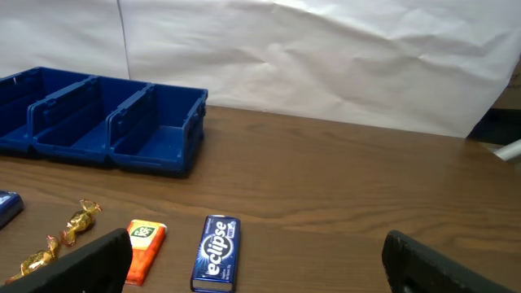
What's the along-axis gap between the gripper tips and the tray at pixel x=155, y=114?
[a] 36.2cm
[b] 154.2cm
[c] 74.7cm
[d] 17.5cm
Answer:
a
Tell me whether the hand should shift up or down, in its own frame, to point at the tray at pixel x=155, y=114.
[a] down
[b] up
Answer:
a
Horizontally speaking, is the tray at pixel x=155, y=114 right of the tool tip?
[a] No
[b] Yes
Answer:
a
